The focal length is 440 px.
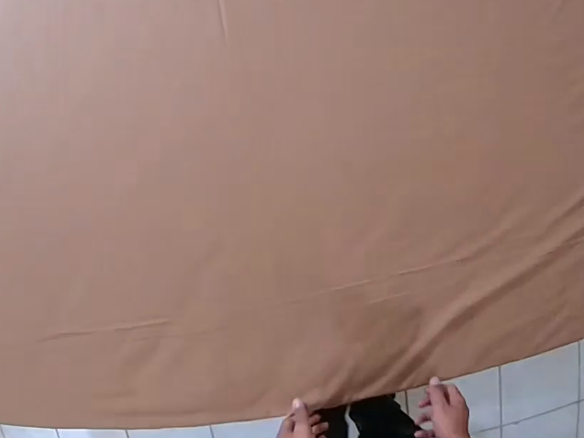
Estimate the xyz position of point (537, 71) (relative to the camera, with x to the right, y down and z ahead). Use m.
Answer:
(0.425, -0.265, 0.647)

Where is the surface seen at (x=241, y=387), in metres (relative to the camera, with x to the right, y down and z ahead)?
(-0.088, 0.288, 0.711)

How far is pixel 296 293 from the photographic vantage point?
0.69m

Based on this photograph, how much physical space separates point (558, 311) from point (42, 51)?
108.2 centimetres

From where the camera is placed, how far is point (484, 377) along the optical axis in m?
1.18

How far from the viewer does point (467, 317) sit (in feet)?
2.21

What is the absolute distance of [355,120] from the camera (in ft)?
2.21

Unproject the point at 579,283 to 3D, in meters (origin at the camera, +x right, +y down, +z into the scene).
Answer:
(0.513, 0.107, 0.651)

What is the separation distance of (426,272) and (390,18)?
1.396ft

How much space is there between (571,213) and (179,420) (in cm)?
79.4

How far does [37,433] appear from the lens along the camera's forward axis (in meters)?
1.23

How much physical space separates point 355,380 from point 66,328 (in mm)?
541

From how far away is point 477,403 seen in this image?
119.6 centimetres

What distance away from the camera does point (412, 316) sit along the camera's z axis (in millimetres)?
682

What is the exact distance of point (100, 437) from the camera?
1218 millimetres

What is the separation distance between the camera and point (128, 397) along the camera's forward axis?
2.409 ft
